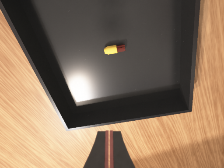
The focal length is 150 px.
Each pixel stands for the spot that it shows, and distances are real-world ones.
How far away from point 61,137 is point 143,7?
1.244 ft

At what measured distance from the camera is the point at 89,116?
1.134ft

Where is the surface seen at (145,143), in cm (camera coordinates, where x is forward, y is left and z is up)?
(42.8, -9.8, -17.2)

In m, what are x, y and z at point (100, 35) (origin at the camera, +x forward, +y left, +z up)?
(0.269, 0.021, 0.089)

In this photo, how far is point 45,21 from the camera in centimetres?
25.7

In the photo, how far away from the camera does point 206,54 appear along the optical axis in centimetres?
29.0

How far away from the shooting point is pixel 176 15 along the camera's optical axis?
252mm

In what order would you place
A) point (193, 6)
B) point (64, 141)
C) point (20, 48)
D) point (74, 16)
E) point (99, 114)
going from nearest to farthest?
point (193, 6)
point (74, 16)
point (20, 48)
point (99, 114)
point (64, 141)

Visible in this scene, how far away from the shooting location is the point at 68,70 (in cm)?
30.5

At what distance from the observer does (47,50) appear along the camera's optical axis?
284mm

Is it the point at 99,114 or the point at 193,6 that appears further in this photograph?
the point at 99,114

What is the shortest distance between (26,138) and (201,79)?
1.557ft

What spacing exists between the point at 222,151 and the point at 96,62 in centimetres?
46.4

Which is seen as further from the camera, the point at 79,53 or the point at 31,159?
the point at 31,159

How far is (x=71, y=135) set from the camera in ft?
1.35

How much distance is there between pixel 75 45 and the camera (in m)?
0.28

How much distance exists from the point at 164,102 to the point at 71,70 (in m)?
0.21
